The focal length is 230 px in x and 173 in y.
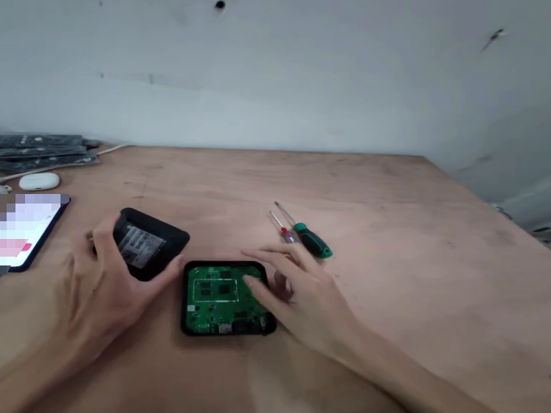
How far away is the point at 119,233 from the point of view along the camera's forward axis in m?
0.258

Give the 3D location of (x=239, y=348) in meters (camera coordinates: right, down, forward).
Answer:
(-0.042, 0.209, 0.259)

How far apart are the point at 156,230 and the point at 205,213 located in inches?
4.82

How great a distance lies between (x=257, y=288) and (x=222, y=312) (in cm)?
6.3

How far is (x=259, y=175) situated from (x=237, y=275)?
28.5cm

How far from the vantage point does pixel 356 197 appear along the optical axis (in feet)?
1.761

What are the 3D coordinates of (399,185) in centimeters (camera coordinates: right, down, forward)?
(26.6, -6.3, 61.6)

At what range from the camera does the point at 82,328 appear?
0.178 meters

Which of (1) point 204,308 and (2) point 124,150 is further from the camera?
(2) point 124,150

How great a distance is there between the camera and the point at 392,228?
1.618 ft

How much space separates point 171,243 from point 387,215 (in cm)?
41.7

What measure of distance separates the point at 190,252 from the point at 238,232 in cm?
9.1

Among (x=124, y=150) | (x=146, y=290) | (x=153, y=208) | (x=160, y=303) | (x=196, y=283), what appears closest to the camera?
(x=146, y=290)

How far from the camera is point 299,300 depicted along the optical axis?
253mm

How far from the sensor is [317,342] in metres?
0.245

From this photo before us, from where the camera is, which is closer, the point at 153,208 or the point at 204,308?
the point at 204,308

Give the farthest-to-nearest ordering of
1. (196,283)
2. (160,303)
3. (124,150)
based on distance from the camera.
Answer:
(124,150), (196,283), (160,303)

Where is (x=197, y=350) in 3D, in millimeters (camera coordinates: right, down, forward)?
(-85, 210, 244)

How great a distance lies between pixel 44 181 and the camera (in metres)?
0.306

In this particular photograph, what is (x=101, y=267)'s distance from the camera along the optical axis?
7.73 inches

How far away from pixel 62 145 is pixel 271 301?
0.508 m

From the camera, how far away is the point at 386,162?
687mm

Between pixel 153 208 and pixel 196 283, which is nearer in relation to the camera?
pixel 196 283
